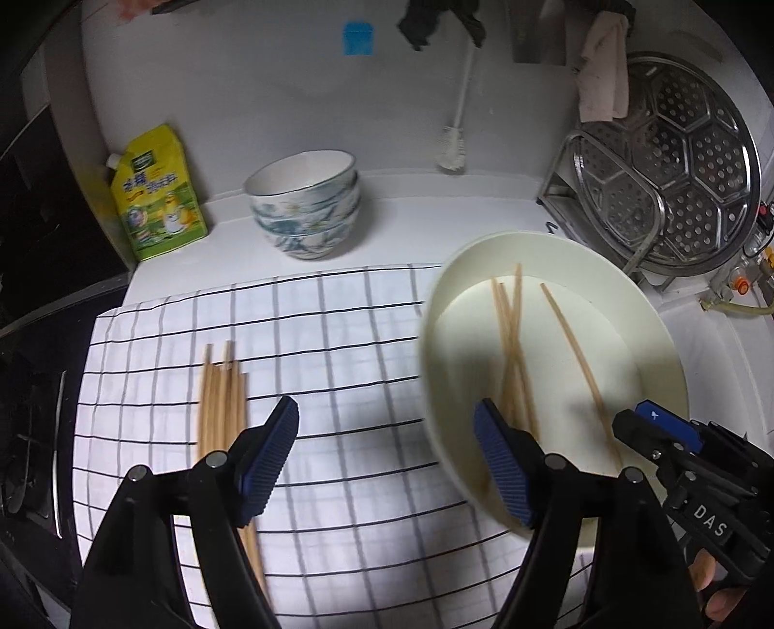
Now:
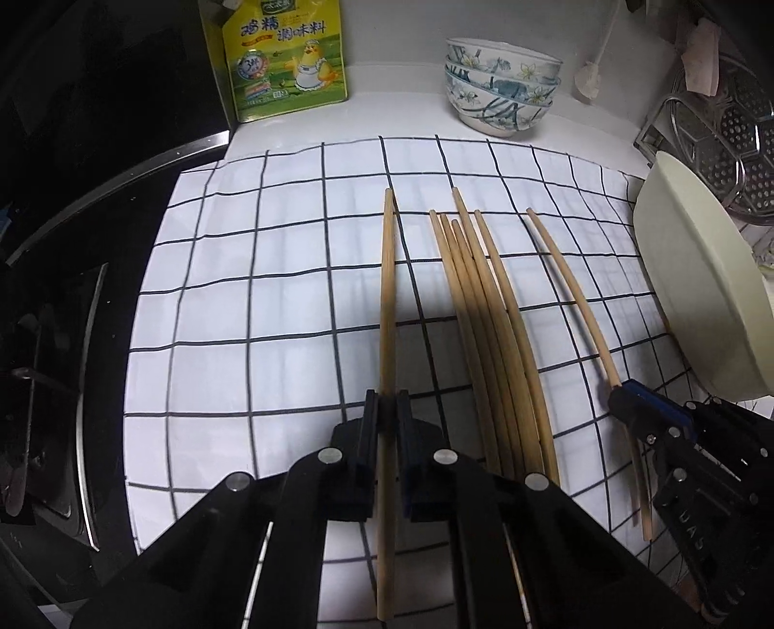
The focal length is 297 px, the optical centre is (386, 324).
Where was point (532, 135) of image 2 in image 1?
[357, 242]
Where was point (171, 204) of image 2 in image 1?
[91, 343]
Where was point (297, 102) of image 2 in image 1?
[173, 242]
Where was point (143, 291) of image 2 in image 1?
[79, 402]
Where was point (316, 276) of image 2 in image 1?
[148, 408]
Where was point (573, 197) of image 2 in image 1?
[356, 321]
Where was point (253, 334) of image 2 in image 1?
[121, 437]
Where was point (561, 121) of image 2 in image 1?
[422, 203]
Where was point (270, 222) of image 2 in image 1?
[133, 367]
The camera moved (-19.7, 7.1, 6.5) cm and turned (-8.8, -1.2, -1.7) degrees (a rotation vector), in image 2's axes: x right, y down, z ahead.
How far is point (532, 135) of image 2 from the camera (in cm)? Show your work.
Match in image 1: (357, 242)
Lens distortion: too large to triangulate
Depth by eye ≈ 26.9 cm
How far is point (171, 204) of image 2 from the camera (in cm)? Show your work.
Match in image 1: (91, 343)
Lens distortion: too large to triangulate
Depth by eye ≈ 17.4 cm
